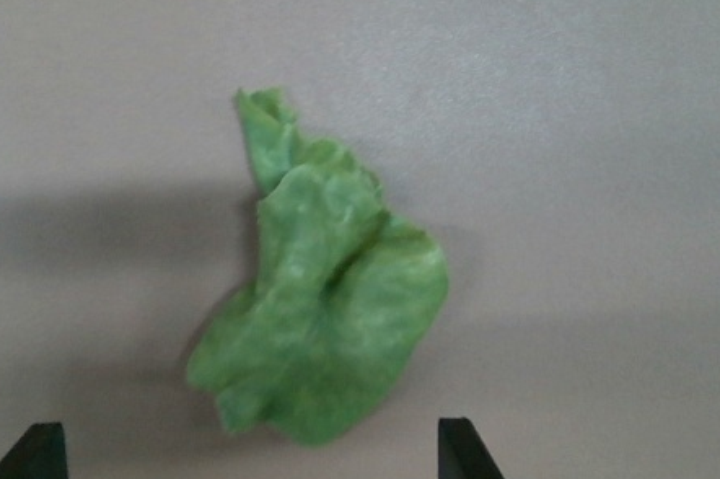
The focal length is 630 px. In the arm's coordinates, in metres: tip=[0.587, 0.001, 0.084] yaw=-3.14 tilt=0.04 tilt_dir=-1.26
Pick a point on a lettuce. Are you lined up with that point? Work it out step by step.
Lettuce: pixel (324, 318)
Going straight down, the gripper lands at: (265, 356)
Gap right in the picture ≈ 0.021 m
Gap up in the picture ≈ 0.013 m
Picture right, in the arm's axes = (cos(yaw), sin(yaw)) = (cos(-3.14), sin(-3.14)) = (-1.000, -0.002)
Picture up, in the arm's axes = (-sin(yaw), cos(yaw)) = (0.002, -1.000)
Move = gap right × picture right + gap up × picture up = 0.021 × (-1.000, -0.002) + 0.013 × (0.002, -1.000) = (-0.021, -0.013) m
Goal = tip + move = (0.587, 0.001) + (-0.021, -0.013) = (0.566, -0.012) m
Length of the move = √((-0.021)² + (-0.013)²) = 0.025 m
Lined up (within 0.02 m)? 0.025 ≥ 0.02, so no
